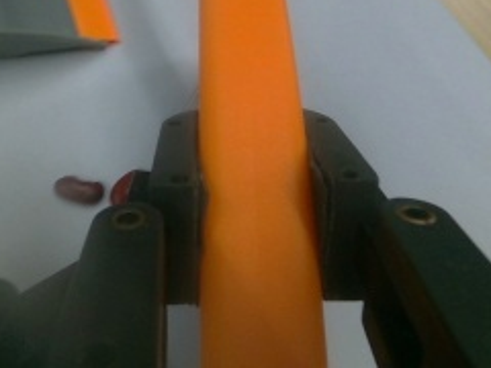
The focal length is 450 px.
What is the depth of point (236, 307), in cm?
7.2
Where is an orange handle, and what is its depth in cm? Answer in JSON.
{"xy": [262, 332], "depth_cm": 7.1}
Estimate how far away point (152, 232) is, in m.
0.067
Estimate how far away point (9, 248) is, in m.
0.137
